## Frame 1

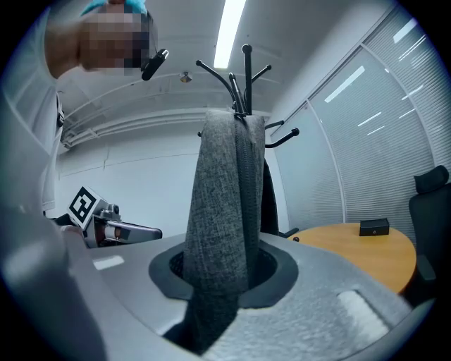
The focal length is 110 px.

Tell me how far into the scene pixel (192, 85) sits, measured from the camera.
About 1.60 m from the camera.
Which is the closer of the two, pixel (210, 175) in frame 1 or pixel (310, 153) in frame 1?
The nearer one is pixel (210, 175) in frame 1.
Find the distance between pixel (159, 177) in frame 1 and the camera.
It's 1.75 m away.
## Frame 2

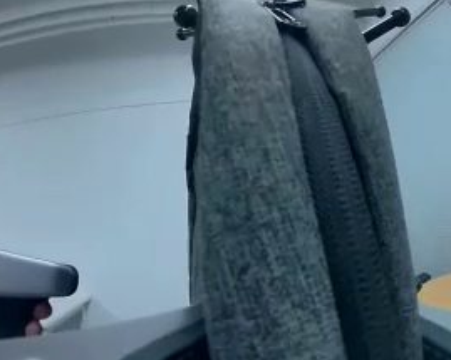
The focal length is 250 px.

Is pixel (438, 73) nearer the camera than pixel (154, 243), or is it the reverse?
Pixel (438, 73) sits closer.
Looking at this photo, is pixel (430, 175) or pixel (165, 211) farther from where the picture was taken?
The more distant is pixel (165, 211).
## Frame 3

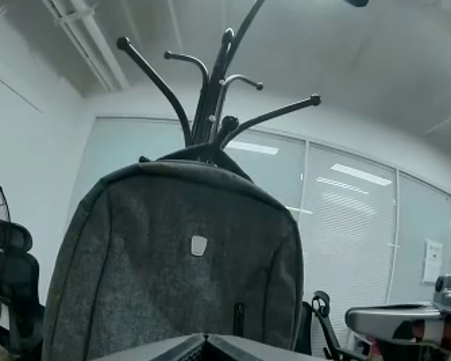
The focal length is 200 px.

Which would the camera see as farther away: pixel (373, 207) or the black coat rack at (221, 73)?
It's pixel (373, 207).
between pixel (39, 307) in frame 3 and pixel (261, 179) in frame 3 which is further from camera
Pixel (261, 179) in frame 3 is deeper.
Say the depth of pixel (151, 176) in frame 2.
About 1.91 m from the camera.
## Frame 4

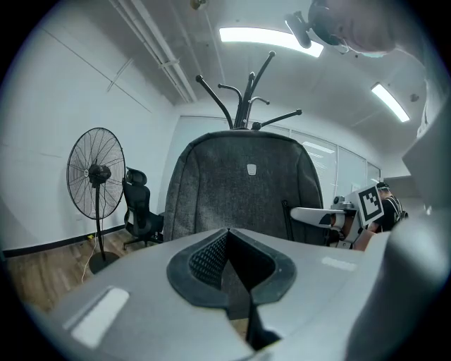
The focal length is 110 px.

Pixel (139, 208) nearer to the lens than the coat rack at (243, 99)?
No
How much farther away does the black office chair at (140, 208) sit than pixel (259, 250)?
My estimate is 0.88 m.
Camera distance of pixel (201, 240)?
Depth: 0.08 m.
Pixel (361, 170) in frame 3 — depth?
Roughly 1.81 m.
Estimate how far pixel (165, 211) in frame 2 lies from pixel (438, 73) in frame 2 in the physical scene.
About 2.05 m, straight-line.
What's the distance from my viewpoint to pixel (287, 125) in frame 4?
That's 1.53 m.
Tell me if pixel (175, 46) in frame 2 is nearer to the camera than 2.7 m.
Yes
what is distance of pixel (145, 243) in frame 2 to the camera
The depth is 1.83 m.
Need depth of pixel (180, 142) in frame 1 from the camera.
About 1.95 m from the camera.
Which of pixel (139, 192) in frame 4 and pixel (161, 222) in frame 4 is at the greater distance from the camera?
Pixel (161, 222) in frame 4 is farther.
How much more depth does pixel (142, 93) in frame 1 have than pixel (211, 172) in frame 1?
1.31 m, approximately.
